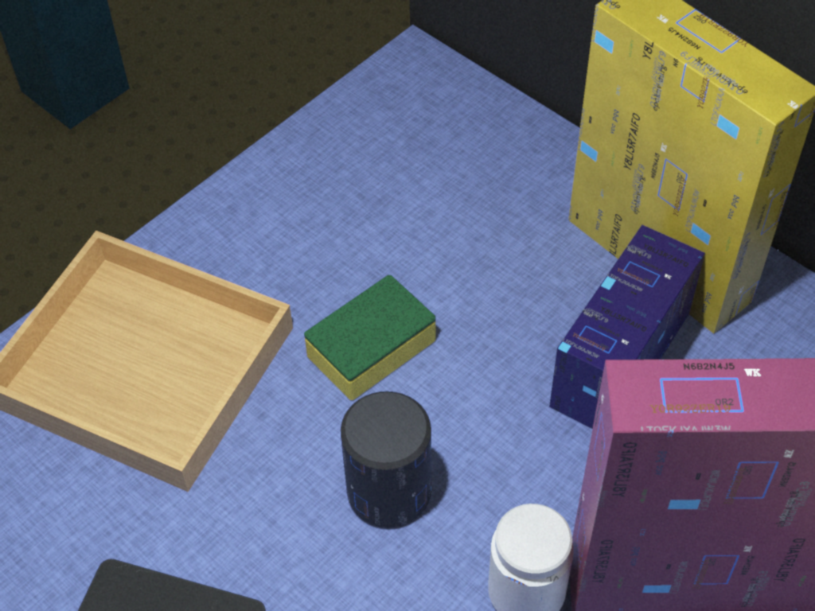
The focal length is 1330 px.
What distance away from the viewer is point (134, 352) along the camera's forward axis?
4.131 feet

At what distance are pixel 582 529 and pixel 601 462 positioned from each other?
131 millimetres

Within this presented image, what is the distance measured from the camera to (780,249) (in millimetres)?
1333

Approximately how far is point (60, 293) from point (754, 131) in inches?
25.73

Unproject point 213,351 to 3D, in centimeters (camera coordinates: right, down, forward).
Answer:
(-18.3, 4.3, 125.9)

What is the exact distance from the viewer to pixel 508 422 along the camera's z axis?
121.1cm

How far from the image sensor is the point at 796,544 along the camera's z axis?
3.220ft

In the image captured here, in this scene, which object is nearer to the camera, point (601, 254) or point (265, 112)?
point (601, 254)

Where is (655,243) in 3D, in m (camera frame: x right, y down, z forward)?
(0.224, -0.057, 1.208)

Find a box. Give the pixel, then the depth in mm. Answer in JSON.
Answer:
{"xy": [688, 144], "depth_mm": 1134}

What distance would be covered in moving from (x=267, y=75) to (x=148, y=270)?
1.444 metres

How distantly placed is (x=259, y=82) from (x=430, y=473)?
1.676 metres

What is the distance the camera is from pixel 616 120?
119.3 centimetres

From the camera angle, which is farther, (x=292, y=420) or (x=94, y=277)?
(x=94, y=277)

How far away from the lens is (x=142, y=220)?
246.1 cm

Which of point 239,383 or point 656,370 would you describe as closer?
point 656,370

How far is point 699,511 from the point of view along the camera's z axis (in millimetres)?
939

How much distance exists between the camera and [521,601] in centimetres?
105.5
